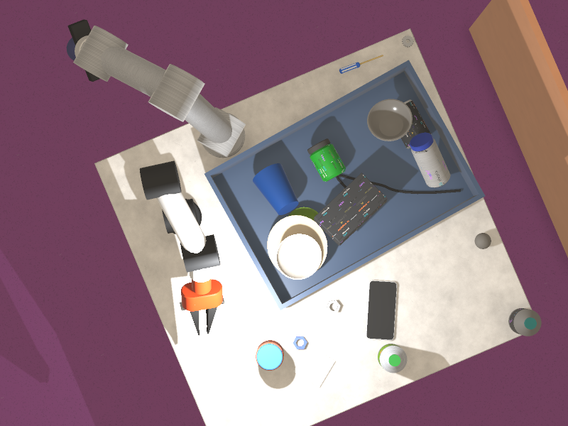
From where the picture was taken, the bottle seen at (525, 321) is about thirteen feet away.
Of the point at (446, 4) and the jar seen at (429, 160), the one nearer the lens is the jar seen at (429, 160).
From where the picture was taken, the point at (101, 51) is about twelve feet away.
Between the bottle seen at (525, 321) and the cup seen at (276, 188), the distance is two feet.
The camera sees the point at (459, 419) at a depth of sixteen feet.
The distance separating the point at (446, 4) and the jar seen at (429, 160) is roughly four feet.
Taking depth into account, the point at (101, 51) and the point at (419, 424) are six feet apart.
